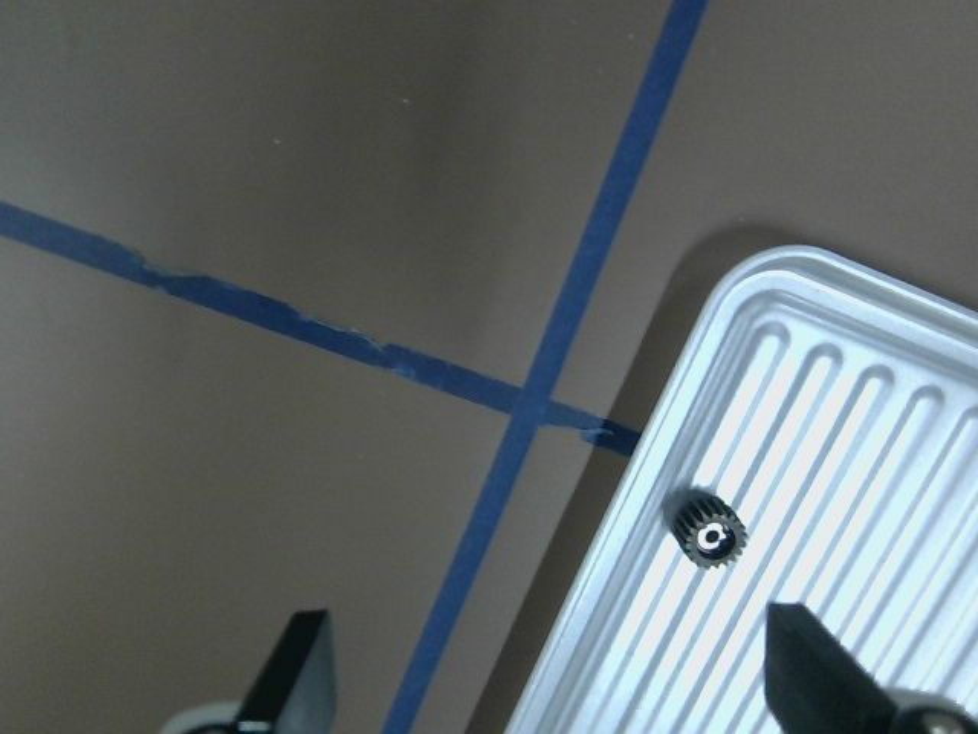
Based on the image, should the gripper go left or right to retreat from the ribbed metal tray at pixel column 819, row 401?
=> left
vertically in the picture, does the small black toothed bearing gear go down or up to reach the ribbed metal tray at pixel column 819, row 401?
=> up
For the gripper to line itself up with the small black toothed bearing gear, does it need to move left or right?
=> right
